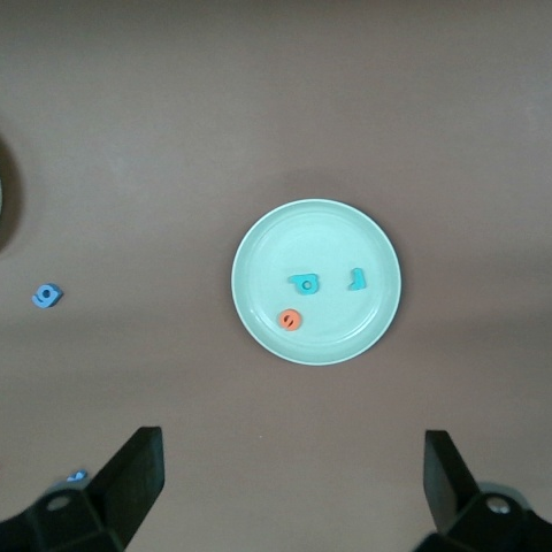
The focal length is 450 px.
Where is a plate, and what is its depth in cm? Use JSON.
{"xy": [315, 267], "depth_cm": 54.0}
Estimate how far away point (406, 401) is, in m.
0.57
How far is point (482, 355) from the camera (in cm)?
55.6
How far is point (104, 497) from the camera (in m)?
0.11
